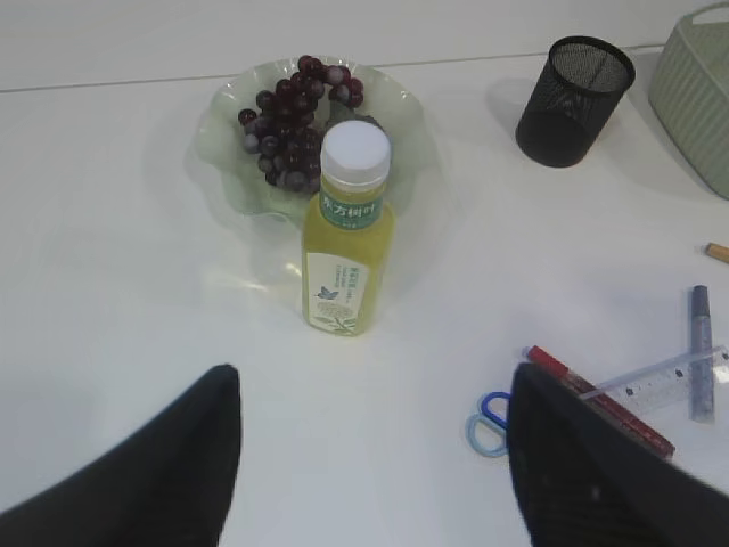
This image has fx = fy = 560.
sideways move needed to align with the bottle, in cm? Answer: left 1.5cm
Horizontal alignment with the ruler near (644, 390) requires moving which way, left or right? Answer: right
how far till the fingertips are even with the bottle
In cm, please. Answer: 23.1cm
